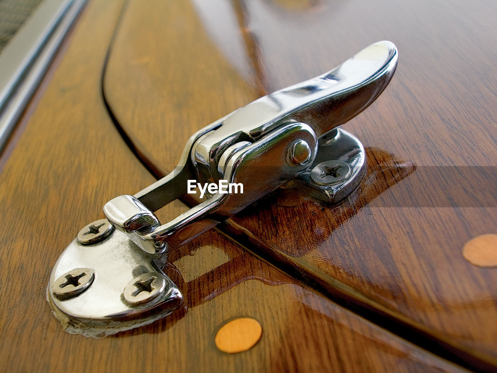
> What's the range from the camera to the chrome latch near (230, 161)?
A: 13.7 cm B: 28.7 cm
A
